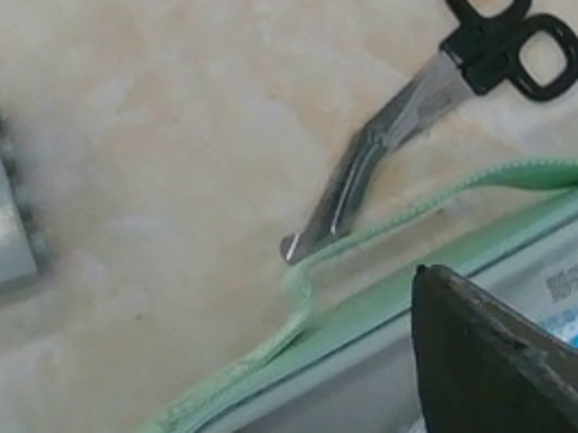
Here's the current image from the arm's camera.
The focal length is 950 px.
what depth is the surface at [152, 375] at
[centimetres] 31.5 centimetres
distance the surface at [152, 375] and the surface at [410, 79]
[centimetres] 14.4 centimetres
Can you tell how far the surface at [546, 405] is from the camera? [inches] 3.8 inches
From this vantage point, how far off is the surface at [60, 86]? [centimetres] 32.3 centimetres
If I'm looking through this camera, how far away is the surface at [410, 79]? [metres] 0.356 metres
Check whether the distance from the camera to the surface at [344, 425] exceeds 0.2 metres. yes
